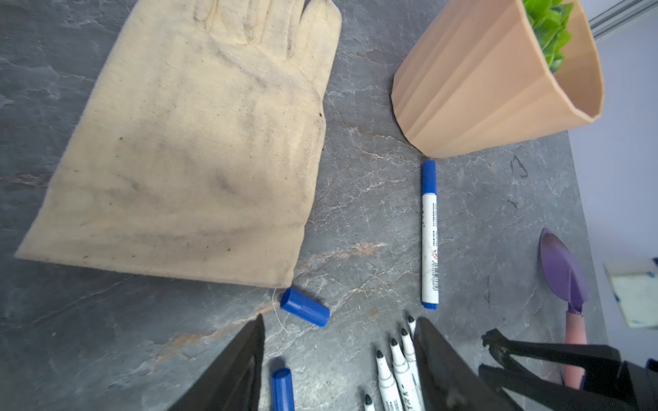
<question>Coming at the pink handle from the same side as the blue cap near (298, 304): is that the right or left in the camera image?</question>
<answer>left</answer>
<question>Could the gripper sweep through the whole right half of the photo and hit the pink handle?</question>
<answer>yes</answer>
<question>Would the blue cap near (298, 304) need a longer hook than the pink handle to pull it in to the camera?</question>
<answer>no</answer>
